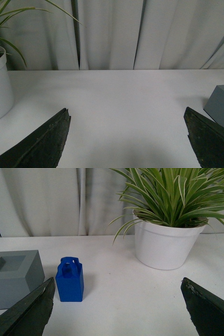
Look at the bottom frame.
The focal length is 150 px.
Query: fingertips to the white pot at (167, 245), forward component along the gripper's axis only in cm?
Result: 23.8 centimeters.
Query: What is the lateral distance, with direction, from the gripper tips to the white pot at (167, 245) in cm?
Result: Right 14.5 centimeters.
